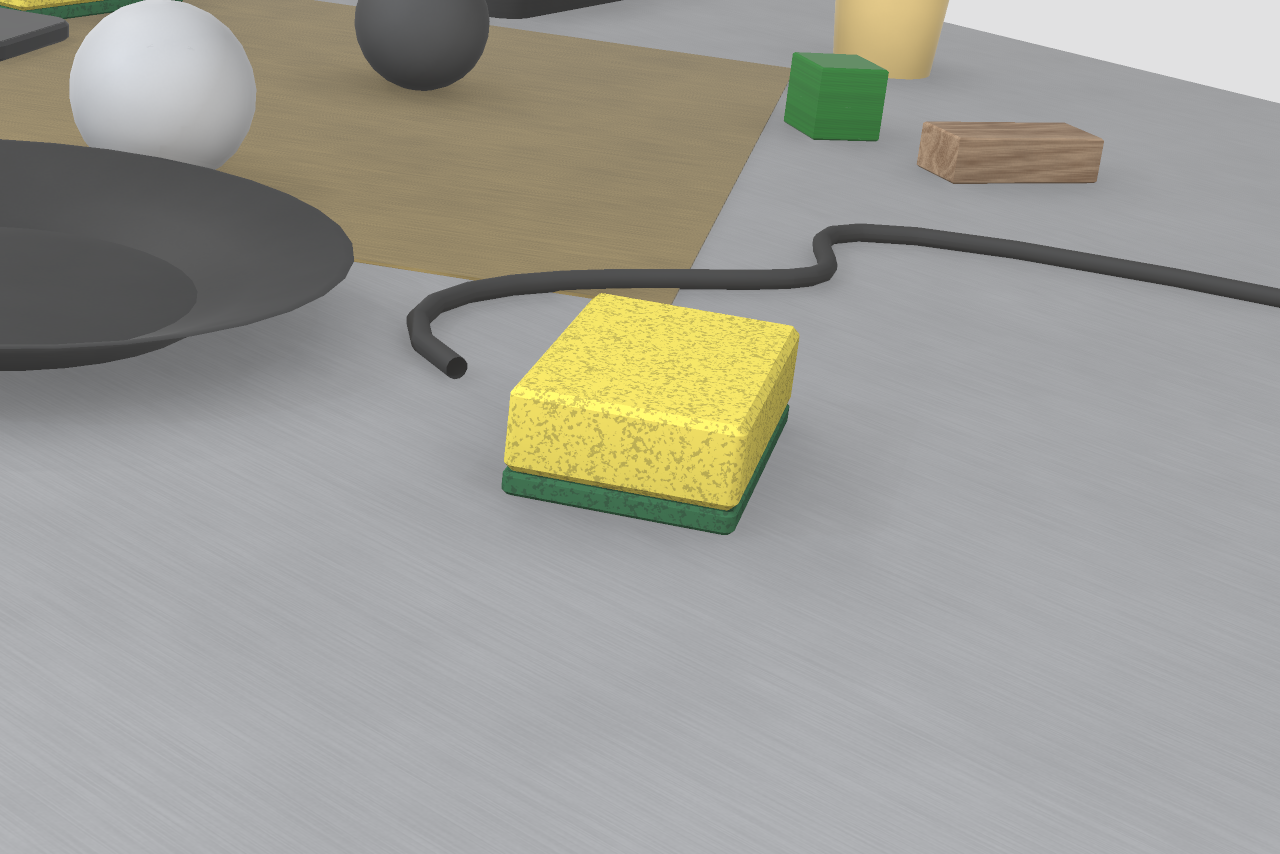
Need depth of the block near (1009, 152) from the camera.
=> ~0.91m
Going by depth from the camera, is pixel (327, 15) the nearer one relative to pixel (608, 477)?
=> Nope
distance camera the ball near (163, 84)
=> ~0.73m
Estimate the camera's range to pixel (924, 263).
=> ~0.78m
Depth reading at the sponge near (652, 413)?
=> ~0.53m
